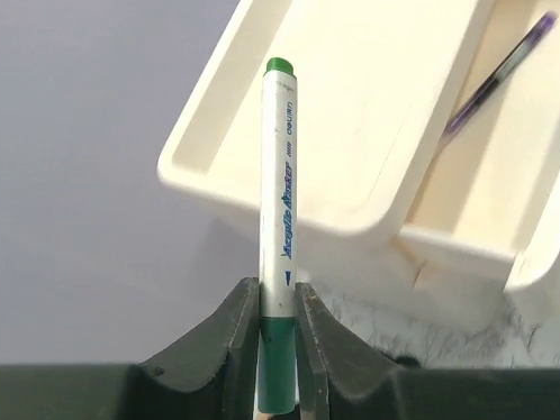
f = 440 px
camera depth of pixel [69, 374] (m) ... 0.033
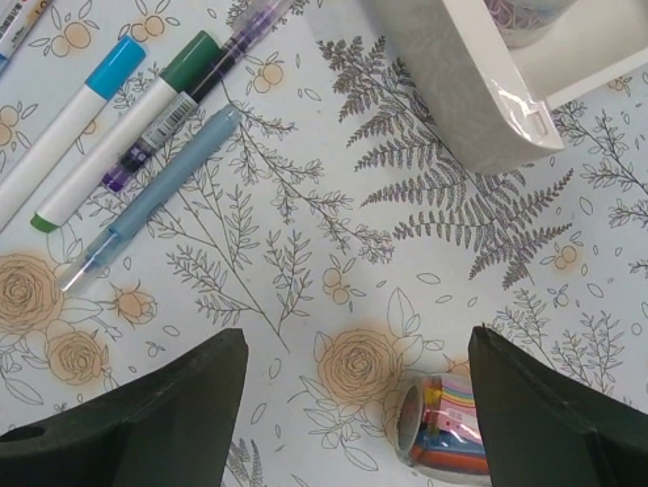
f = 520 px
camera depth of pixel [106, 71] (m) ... 0.253
